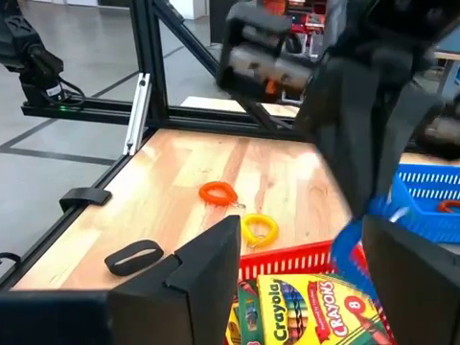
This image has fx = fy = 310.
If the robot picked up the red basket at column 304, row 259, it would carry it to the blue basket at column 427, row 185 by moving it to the right in the frame.
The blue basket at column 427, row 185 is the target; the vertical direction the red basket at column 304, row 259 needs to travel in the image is up.
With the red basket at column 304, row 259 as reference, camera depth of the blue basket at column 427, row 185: farther.
